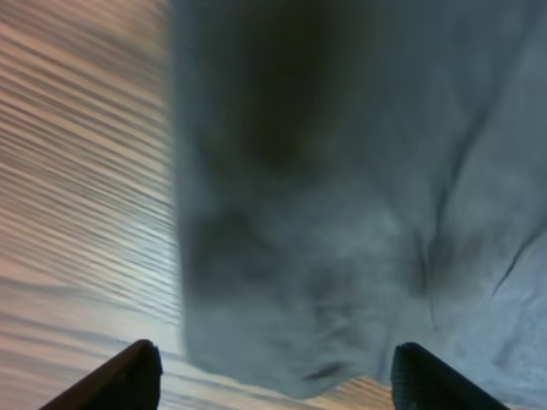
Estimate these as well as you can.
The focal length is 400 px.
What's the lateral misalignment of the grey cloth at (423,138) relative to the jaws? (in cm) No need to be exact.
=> 4 centimetres to the right, roughly.
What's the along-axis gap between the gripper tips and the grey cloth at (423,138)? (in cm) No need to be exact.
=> I'd say 5 centimetres.
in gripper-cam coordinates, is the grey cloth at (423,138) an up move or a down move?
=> Up, as the camera sees it.
